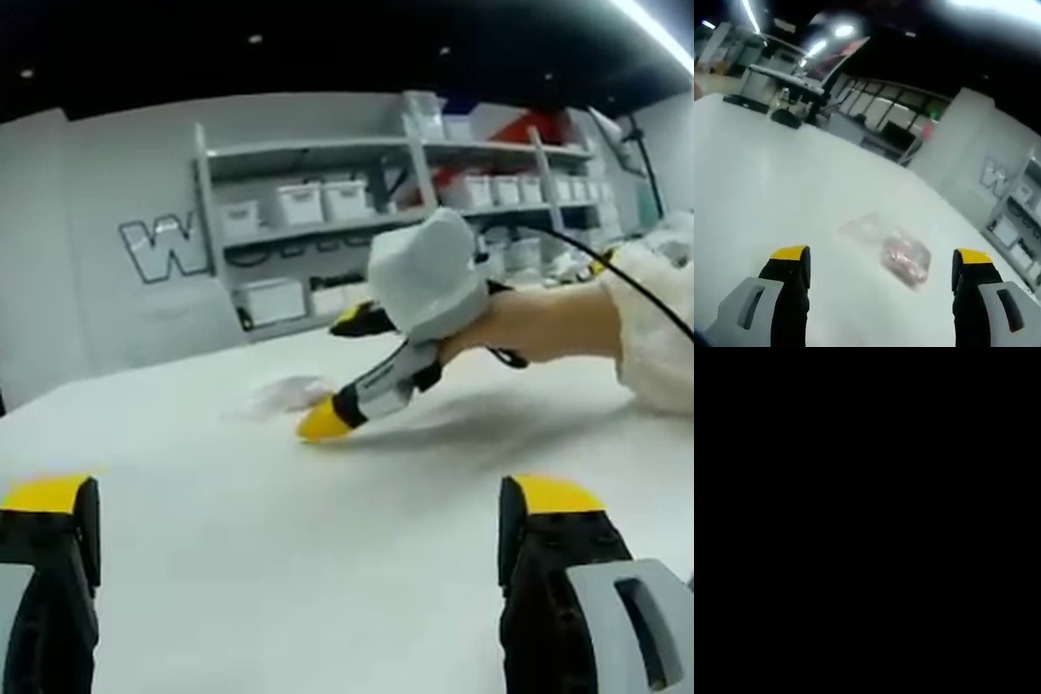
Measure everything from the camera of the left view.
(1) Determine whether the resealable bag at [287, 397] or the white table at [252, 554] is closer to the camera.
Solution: The white table.
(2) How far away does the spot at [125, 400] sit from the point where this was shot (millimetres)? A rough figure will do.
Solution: 621 mm.
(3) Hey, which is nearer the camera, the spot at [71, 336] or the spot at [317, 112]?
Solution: The spot at [71, 336].
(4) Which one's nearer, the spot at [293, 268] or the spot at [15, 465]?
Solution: The spot at [15, 465].
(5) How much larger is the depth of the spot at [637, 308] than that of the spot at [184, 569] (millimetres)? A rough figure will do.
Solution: 54 mm.
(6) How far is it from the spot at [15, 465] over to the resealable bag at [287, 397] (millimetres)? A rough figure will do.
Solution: 330 mm.
